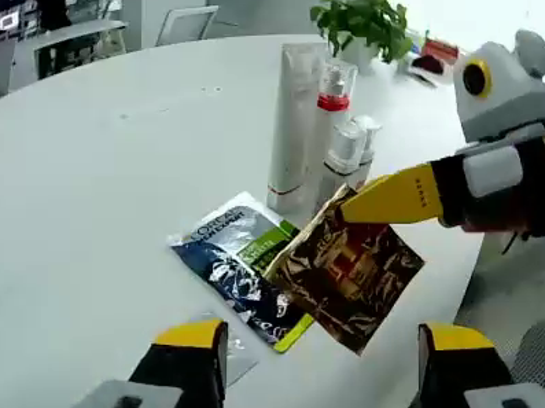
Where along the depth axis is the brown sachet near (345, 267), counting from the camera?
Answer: 13.8 cm
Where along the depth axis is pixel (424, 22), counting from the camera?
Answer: 180.9 cm
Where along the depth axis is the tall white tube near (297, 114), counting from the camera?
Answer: 25.8 cm
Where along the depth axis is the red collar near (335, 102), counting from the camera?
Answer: 28.4 cm
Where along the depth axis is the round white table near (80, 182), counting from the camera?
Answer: 34.2 cm
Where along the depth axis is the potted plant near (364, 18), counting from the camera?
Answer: 78.7 cm
